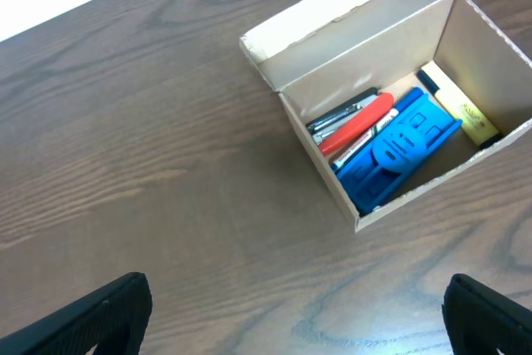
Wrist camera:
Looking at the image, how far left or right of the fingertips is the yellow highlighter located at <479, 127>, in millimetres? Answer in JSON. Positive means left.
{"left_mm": -197}
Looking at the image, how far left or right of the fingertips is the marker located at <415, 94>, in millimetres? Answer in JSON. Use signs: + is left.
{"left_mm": -136}
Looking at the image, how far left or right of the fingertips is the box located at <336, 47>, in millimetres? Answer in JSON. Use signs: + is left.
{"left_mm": -38}
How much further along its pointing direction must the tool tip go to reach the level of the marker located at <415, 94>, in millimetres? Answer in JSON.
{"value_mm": 294}
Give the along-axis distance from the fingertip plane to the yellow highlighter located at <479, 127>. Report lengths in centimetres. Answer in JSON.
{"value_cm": 26}
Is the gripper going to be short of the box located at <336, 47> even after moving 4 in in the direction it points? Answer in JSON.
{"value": true}
